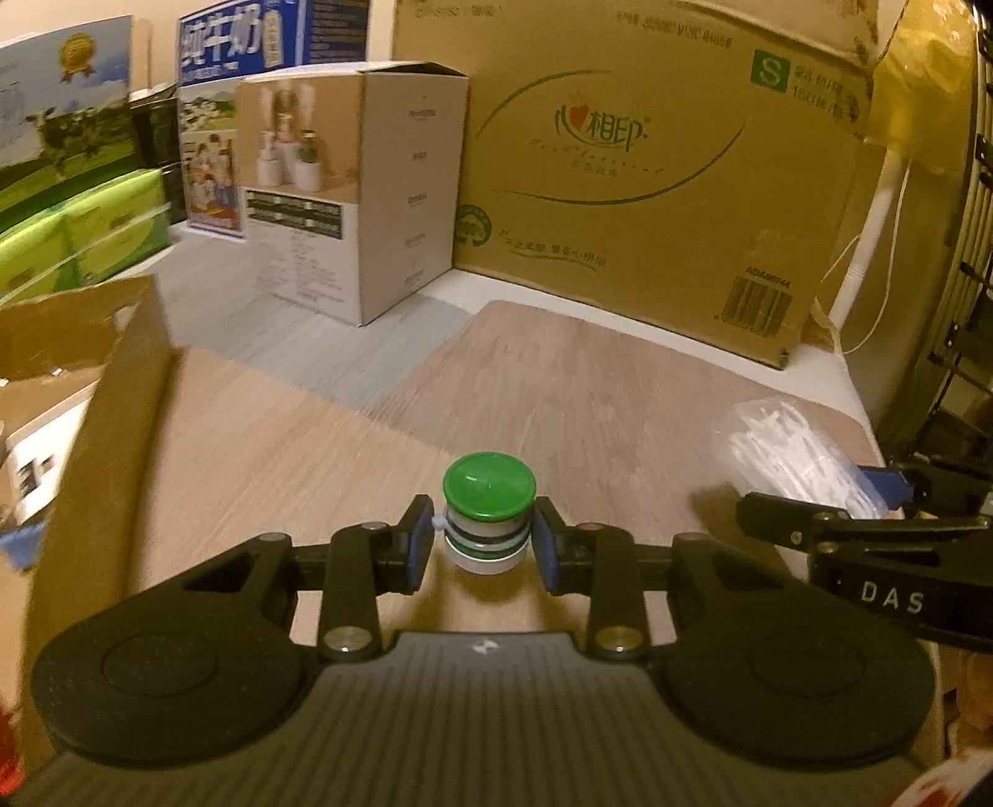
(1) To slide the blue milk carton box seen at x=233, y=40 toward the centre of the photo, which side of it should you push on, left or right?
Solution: left
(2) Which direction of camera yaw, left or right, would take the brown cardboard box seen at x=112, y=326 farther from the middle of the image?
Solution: right
